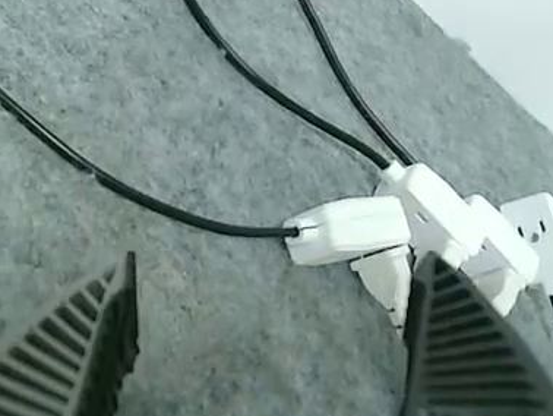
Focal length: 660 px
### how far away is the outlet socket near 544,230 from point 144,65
25.3 cm

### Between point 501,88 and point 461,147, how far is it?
11.4 cm

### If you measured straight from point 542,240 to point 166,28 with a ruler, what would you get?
24.6 cm

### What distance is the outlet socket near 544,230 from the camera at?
39.2 cm

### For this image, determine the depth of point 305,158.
30.7 cm

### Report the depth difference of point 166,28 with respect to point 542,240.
-11.6 cm

